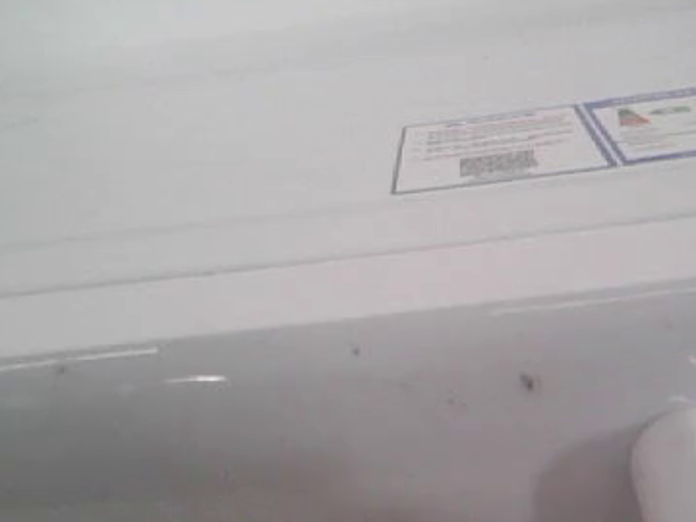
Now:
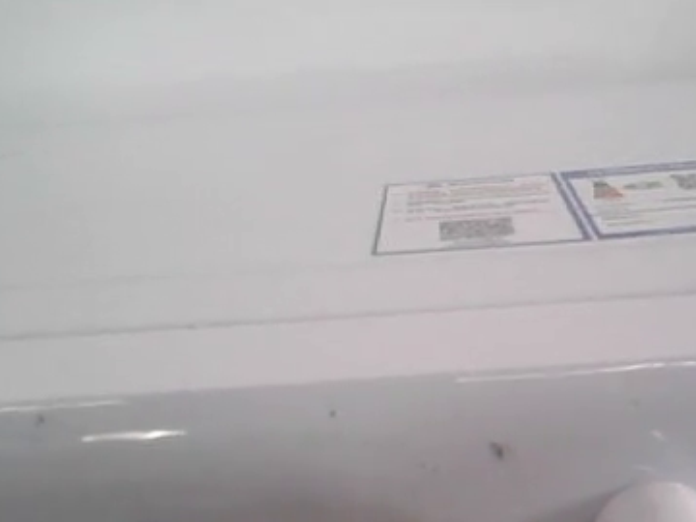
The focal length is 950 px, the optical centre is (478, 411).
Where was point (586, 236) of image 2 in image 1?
[611, 163]
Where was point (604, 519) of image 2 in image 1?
[640, 448]
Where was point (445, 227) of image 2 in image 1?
[465, 163]
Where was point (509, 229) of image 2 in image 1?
[531, 161]
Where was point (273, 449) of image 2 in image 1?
[297, 392]
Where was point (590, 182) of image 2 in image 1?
[615, 111]
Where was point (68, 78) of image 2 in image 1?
[82, 45]
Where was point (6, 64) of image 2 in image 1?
[20, 35]
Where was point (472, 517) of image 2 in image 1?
[504, 453]
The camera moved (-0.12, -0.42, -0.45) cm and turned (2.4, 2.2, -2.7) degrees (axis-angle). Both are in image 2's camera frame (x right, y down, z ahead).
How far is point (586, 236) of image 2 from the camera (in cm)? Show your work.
In image 1: (611, 163)
Lens distortion: small
Corrected for the turn = (611, 163) rotated by (-2.4, -2.2, 2.7) degrees = (583, 212)
Parallax in y = 212 − 236 = -24 px
Pixels from centre = 212 − 411 = -199 px
Depth = (focal length × move down − pixels from centre × move ahead) / parallax = (950 × (-0.42) − (-199) × (-0.45)) / (-24) = (-399 − 89.55) / (-24) = -488.55 / (-24) = 20.4 cm
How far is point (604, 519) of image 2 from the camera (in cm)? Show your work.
In image 1: (640, 448)
Lens distortion: small
Corrected for the turn = (640, 448) rotated by (-2.4, -2.2, 2.7) degrees = (600, 494)
Parallax in y = 494 − 519 = -25 px
Pixels from centre = 494 − 411 = 83 px
Depth = (focal length × move down − pixels from centre × move ahead) / parallax = (950 × (-0.42) − 83 × (-0.45)) / (-25) = (-399 − (-37.35)) / (-25) = -361.65 / (-25) = 14.5 cm
